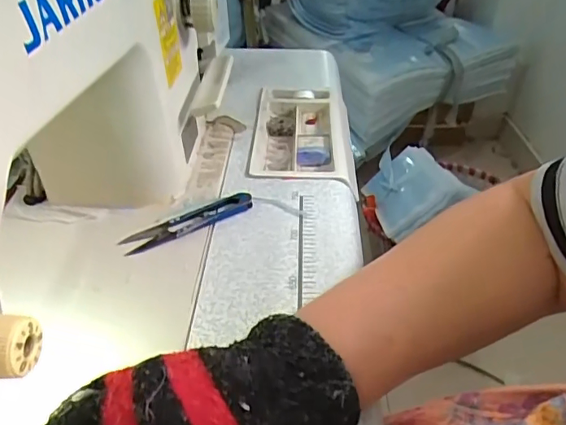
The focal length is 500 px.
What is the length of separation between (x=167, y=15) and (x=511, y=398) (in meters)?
0.43

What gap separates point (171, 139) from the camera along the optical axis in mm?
408

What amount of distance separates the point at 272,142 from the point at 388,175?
2.597 ft

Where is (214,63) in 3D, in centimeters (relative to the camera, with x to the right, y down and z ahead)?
(-6.6, -14.3, 48.0)

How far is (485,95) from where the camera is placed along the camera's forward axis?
1606mm

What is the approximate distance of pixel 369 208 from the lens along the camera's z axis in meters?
1.20

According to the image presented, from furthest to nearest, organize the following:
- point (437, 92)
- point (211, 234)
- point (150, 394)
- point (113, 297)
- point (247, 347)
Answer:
point (437, 92) > point (211, 234) > point (113, 297) > point (247, 347) > point (150, 394)

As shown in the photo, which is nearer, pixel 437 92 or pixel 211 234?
pixel 211 234

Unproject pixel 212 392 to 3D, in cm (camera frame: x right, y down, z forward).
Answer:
(-3.0, 7.7, 21.4)

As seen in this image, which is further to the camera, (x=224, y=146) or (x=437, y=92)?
(x=437, y=92)

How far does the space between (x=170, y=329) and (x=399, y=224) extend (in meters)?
0.84

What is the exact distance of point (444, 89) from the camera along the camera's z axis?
4.981 feet

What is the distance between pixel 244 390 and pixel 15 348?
9.9 centimetres

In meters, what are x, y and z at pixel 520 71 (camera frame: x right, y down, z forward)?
(0.750, -0.447, 1.561)

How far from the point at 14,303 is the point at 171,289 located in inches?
4.20

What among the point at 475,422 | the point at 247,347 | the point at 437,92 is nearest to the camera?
the point at 247,347

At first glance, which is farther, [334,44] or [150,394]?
[334,44]

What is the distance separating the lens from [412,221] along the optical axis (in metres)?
1.07

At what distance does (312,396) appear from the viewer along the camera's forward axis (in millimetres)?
227

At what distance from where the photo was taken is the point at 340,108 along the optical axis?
22.68 inches

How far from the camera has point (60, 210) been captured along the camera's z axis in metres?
0.41

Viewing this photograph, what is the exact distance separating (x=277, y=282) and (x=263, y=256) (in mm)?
29

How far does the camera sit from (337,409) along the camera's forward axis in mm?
229
